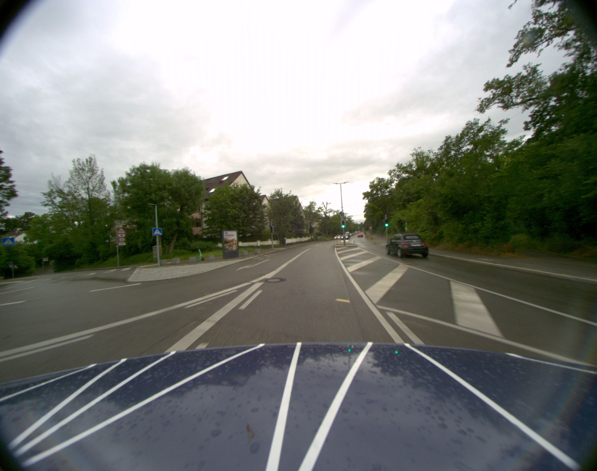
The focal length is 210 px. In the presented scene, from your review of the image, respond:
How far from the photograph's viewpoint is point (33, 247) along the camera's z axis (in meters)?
54.7

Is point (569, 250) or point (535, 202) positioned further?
point (535, 202)

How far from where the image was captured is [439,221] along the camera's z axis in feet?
62.8

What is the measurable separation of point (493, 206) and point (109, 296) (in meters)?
18.7

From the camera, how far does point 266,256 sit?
18.9 m

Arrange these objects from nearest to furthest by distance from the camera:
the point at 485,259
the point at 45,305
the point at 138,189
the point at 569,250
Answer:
1. the point at 45,305
2. the point at 485,259
3. the point at 569,250
4. the point at 138,189

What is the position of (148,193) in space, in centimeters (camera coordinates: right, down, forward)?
(-1548, -450, 2149)

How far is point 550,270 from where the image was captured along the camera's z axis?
7.88 metres

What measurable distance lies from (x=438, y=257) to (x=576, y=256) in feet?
20.4

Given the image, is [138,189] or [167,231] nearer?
[138,189]

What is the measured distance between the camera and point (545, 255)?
1244cm

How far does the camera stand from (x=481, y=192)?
41.1 ft

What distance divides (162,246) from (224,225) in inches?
283

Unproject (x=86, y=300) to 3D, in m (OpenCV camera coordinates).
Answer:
(-6.96, 2.05, 6.86)

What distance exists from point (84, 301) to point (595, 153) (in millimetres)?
21660

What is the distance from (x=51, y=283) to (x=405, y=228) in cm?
3373

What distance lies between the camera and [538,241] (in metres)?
16.4

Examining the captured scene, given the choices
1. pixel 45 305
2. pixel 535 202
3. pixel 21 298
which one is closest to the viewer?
pixel 45 305

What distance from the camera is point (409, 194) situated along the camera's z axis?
1475 inches

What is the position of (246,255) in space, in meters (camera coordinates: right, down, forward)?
(-4.96, 1.65, 19.54)

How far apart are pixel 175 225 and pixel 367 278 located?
21.9 metres

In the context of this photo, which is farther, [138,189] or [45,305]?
[138,189]

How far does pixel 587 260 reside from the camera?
397 inches
